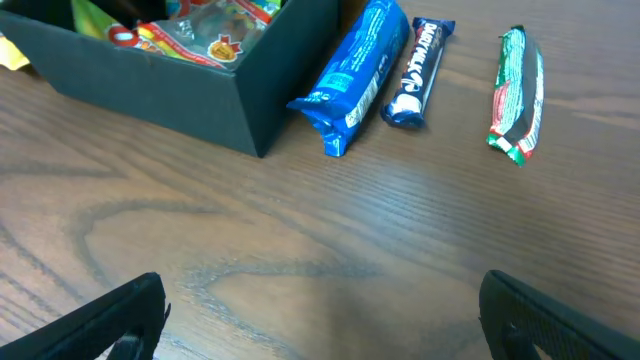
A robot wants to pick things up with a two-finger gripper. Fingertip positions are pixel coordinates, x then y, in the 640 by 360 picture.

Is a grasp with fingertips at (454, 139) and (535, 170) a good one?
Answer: No

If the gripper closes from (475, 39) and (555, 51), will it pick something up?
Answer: No

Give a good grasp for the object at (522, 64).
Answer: [[480, 87], [549, 102]]

